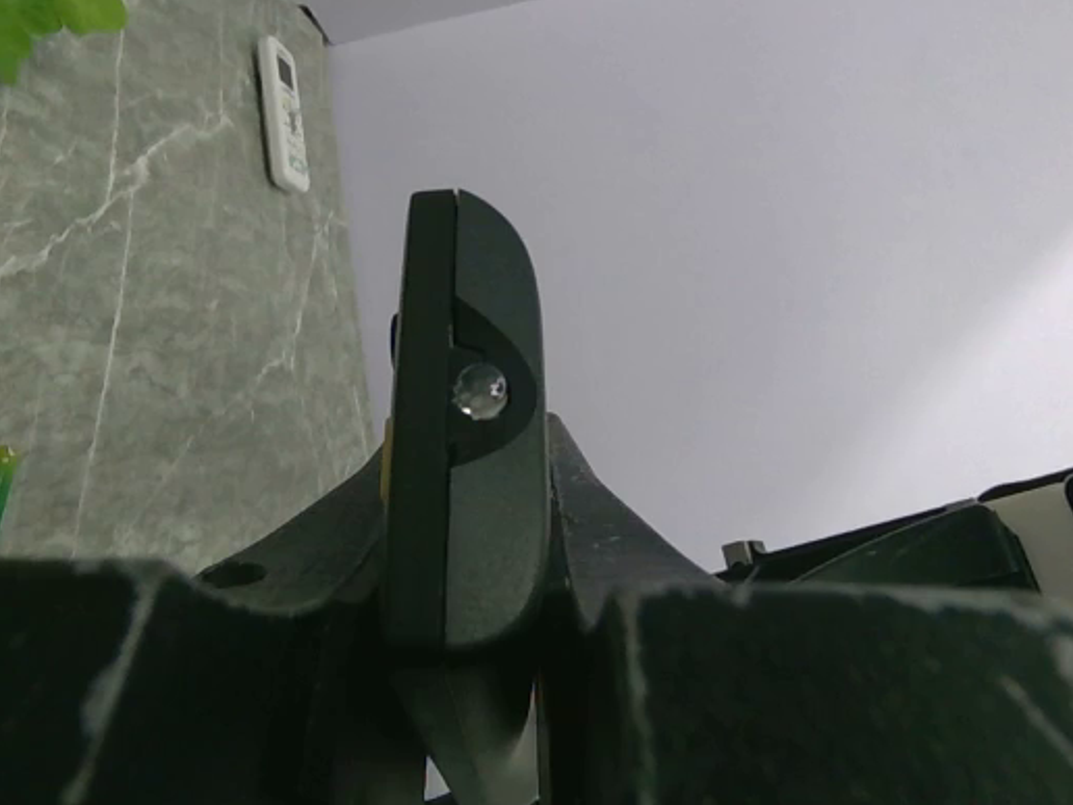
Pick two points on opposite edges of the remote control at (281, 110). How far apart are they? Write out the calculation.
Real span ≈ 13.5 cm
Opposite edges: (273, 37), (291, 190)
Span in the image = √((291 - 273)² + (190 - 37)²) = 154 px
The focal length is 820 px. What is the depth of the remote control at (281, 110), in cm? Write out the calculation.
Distance = focal length × real span / span in the image = 820 × 13.5 / 154 = 71.9 cm
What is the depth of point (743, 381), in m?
0.839
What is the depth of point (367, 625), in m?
0.066
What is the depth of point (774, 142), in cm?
86.3
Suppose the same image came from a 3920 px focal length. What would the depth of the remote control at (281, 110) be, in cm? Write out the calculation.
Distance = focal length × real span / span in the image = 3920 × 13.5 / 154 = 343.6 cm
